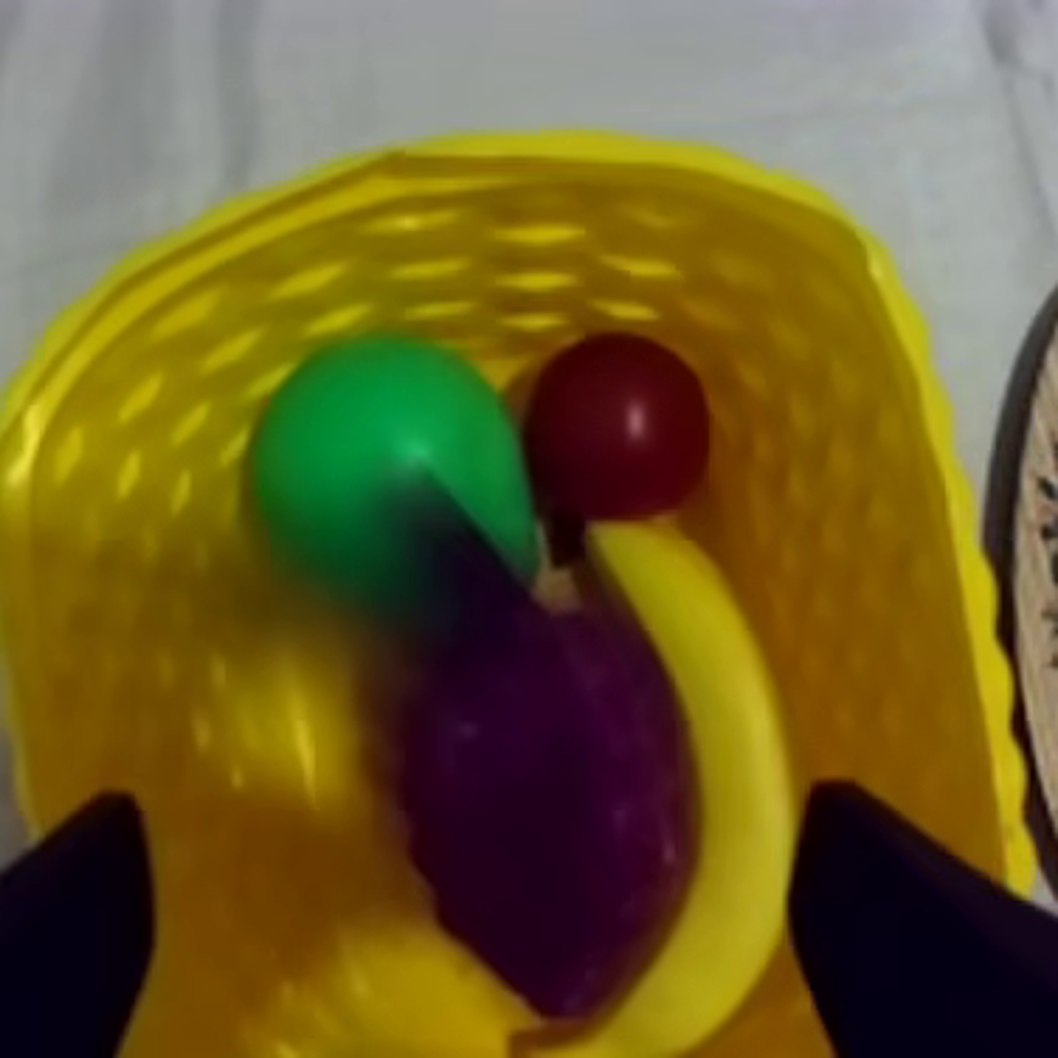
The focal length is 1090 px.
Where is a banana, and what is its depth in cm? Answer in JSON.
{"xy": [721, 704], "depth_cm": 25.8}
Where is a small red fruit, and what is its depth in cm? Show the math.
Pixel: (617, 423)
Opposite edges: (524, 426), (710, 426)
Span in pixels = 710 - 524 = 186 px
Real span ≈ 4.6 cm
Distance from the camera = focal length × real span / span in pixels = 1090 × 4.6 / 186 = 27.0 cm
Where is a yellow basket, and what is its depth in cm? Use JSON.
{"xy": [212, 268], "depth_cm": 21.5}
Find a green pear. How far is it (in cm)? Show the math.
Pixel: (361, 479)
Opposite edges: (346, 341), (427, 604)
Span in pixels = √((427 - 346)² + (604 - 341)²) = 275 px
Real span ≈ 6.4 cm
Distance from the camera = focal length × real span / span in pixels = 1090 × 6.4 / 275 = 25.4 cm
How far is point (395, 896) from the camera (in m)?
0.276
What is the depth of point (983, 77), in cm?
28.5
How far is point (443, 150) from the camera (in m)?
0.203
